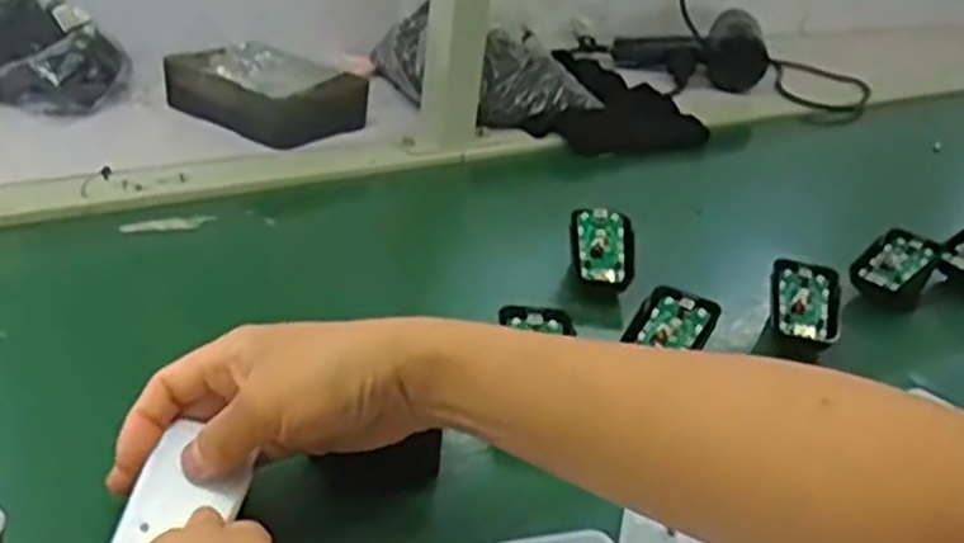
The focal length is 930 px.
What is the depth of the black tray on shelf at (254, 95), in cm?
84.8
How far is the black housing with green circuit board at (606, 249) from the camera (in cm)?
64.5
